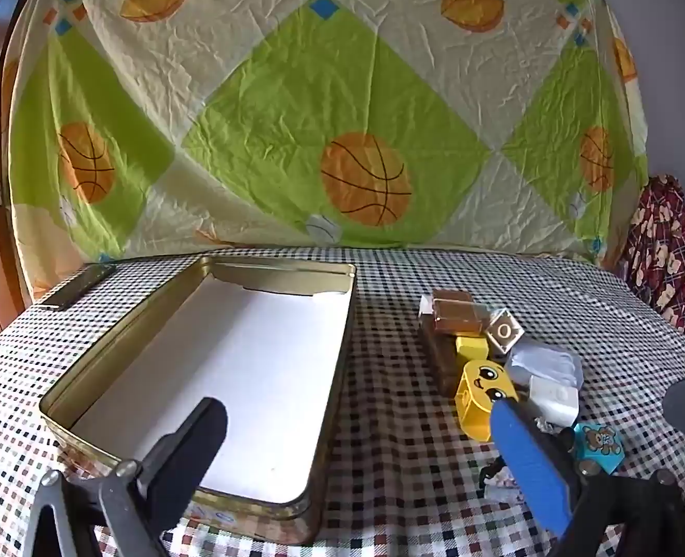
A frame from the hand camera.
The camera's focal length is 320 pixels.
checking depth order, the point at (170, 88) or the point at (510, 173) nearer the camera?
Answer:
the point at (170, 88)
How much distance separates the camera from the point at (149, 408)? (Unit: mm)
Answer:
194 mm
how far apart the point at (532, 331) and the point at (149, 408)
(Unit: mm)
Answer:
407 mm
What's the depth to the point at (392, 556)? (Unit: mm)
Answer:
112 mm
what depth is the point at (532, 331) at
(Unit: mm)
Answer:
333 mm
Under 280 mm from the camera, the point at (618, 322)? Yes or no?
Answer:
no
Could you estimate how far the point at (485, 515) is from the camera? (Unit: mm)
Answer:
133 mm
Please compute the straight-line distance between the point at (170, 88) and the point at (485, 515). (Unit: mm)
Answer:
631 mm
